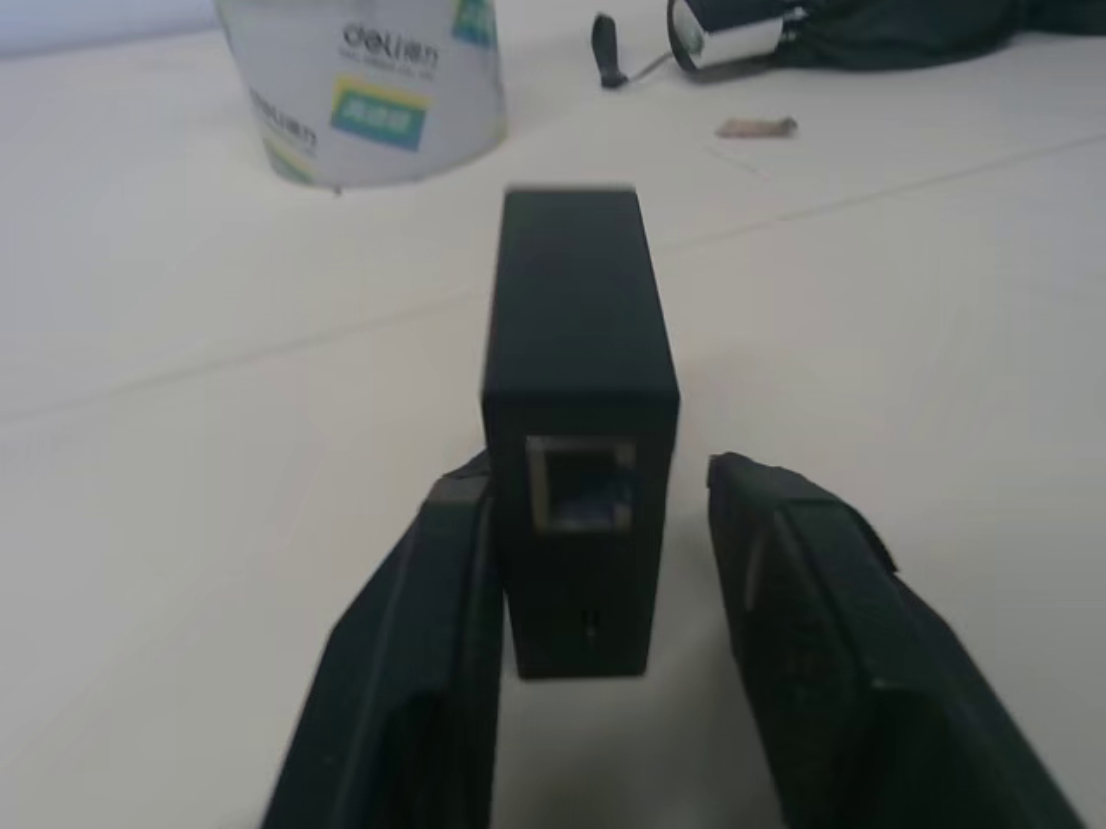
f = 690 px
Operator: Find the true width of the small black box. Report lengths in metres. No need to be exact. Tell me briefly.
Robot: Somewhere near 0.02 m.
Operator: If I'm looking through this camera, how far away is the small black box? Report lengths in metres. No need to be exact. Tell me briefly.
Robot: 0.07 m.
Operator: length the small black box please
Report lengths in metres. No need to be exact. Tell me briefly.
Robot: Roughly 0.07 m at its longest.
